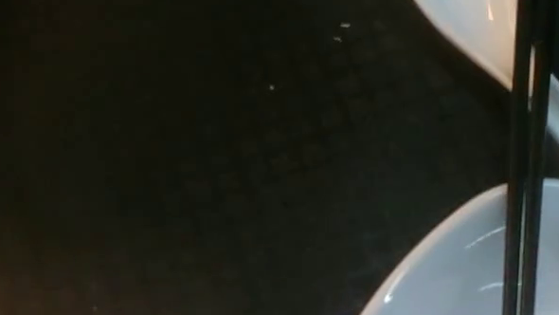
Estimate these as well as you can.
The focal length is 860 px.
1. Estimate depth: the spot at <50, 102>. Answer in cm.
33.4 cm.
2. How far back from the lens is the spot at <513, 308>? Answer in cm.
25.0 cm.
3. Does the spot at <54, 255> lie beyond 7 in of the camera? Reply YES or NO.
YES.
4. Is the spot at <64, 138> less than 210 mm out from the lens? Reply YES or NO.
NO.
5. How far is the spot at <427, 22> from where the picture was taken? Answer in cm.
32.5 cm.
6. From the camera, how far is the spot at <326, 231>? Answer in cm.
29.1 cm.
